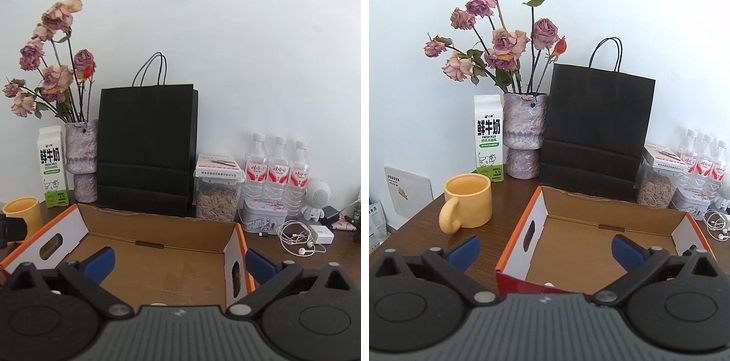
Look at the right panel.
The photo places the cardboard box seen at (603, 250) at a depth of 14 inches.
The photo places the spot at pixel (555, 50) at a depth of 13 inches.
The photo places the spot at pixel (496, 279) at a depth of 9 inches.
The photo places the spot at pixel (683, 244) at a depth of 14 inches.
The photo places the spot at pixel (391, 218) at a depth of 44 inches.
The photo places the spot at pixel (386, 129) at a depth of 32 inches.
In terms of distance to the camera, between the spot at pixel (681, 276) and the spot at pixel (500, 64) the larger belongs to the spot at pixel (500, 64).
The actual distance between the cardboard box seen at (603, 250) and the spot at pixel (496, 279) is close to 9 inches.
